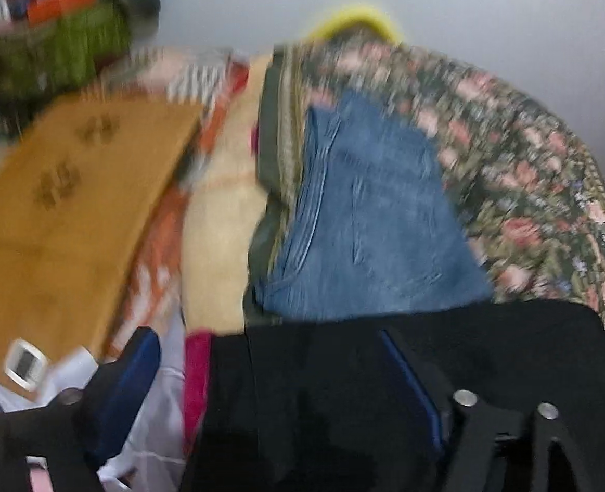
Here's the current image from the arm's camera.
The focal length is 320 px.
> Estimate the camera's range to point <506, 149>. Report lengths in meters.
0.484 meters from the camera.
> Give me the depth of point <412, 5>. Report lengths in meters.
Point <412, 5> sits about 0.954 meters away.
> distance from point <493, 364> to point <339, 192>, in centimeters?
Somewhere around 23.4 centimeters.
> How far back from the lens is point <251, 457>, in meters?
Roughly 0.158 meters.
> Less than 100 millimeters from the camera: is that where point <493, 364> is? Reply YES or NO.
NO
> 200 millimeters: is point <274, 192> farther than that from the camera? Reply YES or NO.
YES
